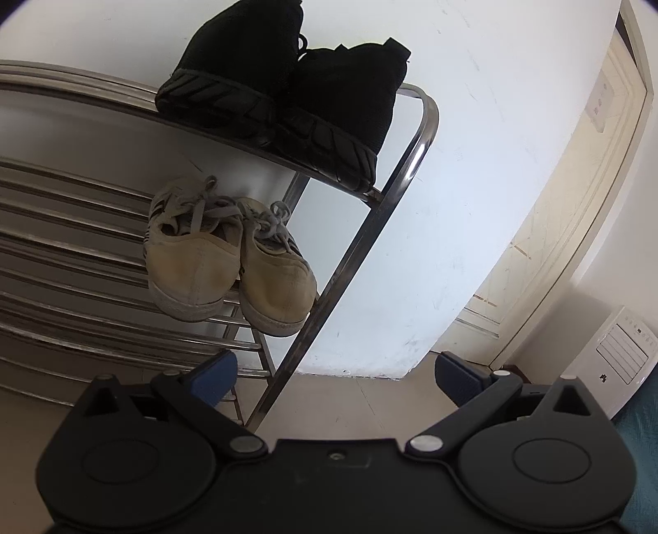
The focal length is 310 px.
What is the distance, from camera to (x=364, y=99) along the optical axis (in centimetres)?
18.0

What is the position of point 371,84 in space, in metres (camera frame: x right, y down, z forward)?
(0.023, -0.133, 0.175)

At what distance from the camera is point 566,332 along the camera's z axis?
133.7cm

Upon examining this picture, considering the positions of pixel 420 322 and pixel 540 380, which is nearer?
pixel 420 322

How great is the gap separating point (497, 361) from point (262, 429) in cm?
142.6

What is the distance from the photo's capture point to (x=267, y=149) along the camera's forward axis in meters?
0.200

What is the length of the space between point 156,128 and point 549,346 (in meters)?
1.886

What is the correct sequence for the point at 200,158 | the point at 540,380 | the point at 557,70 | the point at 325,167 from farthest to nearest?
1. the point at 540,380
2. the point at 557,70
3. the point at 200,158
4. the point at 325,167

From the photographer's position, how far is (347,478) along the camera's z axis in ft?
0.167

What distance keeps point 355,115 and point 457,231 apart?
1.921ft

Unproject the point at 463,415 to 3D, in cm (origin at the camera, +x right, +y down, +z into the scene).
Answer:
(3.3, 3.5, 7.1)

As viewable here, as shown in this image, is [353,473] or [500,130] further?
[500,130]

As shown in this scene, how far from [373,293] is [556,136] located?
0.683m

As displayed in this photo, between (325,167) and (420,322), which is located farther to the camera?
(420,322)

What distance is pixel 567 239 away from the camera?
117.6 cm

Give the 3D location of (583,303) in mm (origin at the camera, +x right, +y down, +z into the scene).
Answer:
(1352, 110, 1292)

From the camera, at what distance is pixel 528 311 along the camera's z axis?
1.380m

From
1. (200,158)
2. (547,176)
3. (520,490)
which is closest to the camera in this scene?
(520,490)

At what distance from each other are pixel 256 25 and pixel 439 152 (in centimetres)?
50.4

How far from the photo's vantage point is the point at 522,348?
1475 mm

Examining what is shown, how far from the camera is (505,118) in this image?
540 mm

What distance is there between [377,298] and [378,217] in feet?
1.492

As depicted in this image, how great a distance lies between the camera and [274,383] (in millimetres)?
415
